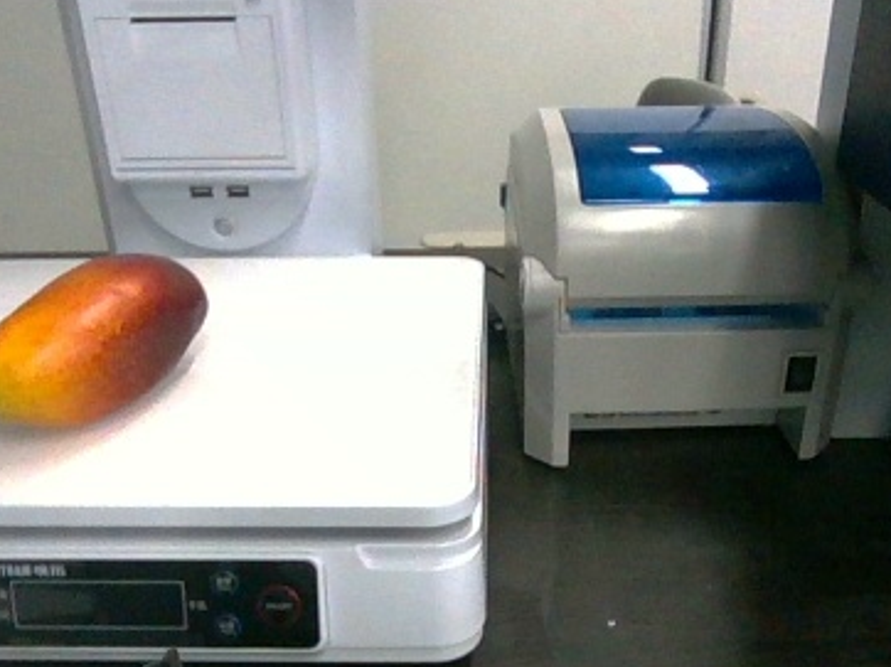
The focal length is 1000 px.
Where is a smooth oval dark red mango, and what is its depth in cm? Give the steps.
Location: (97, 338)
Edges: (44, 289), (129, 401)
Apparent span = √((129 − 44)² + (401 − 289)²) = 141 px
Physical span ≈ 5.7 cm
Depth = focal length × physical span ÷ apparent span = 1000 × 5.7 ÷ 141 = 40.4 cm
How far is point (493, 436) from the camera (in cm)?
59.9
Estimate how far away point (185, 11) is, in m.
0.58
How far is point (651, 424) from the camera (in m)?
0.56
